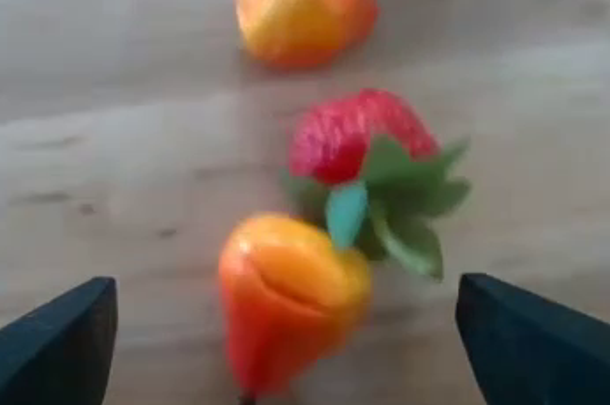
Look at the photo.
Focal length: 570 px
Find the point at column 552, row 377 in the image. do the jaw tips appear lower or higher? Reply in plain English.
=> In the image, the jaw tips appear higher than the point at column 552, row 377.
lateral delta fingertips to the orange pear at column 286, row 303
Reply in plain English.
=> The left-right offset of the orange pear at column 286, row 303 with respect to the end effector is 3 mm left.
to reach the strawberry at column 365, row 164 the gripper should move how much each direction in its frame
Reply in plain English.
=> Your fingertips get to the strawberry at column 365, row 164 if you move the hand 12 mm right, 24 mm up and 6 mm forward.
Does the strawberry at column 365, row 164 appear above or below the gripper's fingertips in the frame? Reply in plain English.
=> In the frame, the strawberry at column 365, row 164 is above the gripper's fingertips.
